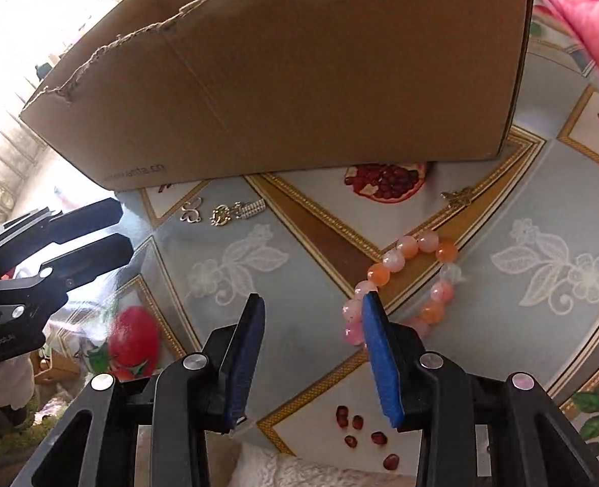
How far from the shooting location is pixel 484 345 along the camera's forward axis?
0.317 feet

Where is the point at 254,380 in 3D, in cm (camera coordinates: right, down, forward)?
(-2.0, 5.9, 12.5)

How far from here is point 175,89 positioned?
0.352 ft

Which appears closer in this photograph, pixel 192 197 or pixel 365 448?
pixel 365 448

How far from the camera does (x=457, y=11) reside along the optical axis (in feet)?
0.204

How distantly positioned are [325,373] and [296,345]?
17 millimetres

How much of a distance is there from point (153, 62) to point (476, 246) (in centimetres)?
14.7

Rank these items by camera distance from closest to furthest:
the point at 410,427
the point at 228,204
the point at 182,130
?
the point at 410,427
the point at 182,130
the point at 228,204

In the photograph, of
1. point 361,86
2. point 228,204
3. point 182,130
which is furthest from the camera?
point 228,204

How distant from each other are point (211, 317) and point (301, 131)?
9.6cm

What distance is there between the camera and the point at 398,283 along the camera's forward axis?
0.120 metres

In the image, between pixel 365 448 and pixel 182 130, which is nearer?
pixel 365 448

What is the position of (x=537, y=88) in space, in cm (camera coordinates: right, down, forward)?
(13.4, -8.6, 12.1)

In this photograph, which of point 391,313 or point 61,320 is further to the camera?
point 61,320

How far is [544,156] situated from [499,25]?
3.10 inches

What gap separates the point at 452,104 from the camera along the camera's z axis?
3.83 inches

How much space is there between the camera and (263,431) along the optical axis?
0.114 m

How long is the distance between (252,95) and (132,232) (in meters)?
0.134

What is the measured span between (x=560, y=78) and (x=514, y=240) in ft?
0.382

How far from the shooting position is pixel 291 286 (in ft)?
0.450

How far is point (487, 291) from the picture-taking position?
105 mm

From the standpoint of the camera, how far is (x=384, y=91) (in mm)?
98

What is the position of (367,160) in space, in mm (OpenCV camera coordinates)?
(31, -39, 139)
